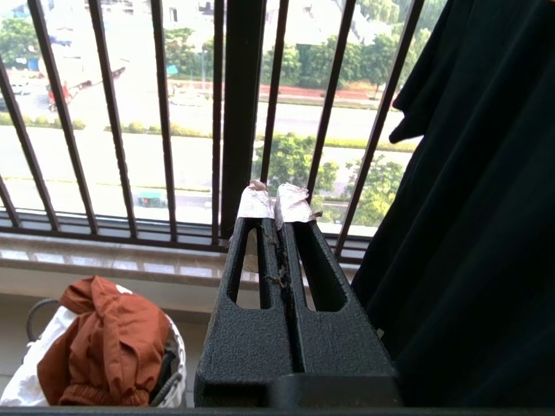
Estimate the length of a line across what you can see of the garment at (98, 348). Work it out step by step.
Real size ≈ 20.4 cm
Edge pixels: (61, 335), (159, 369)
Size in the image = √((159 - 61)² + (369 - 335)²) = 104 px
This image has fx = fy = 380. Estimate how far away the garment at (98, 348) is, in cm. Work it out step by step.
Distance from the camera = focal length × real size / size in the image = 380 × 20.4 / 104 = 74.5 cm
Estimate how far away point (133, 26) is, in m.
0.742
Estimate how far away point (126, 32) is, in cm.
75.0
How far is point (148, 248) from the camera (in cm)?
104.8
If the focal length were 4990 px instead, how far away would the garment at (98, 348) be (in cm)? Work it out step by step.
Distance from the camera = focal length × real size / size in the image = 4990 × 20.4 / 104 = 978.8 cm
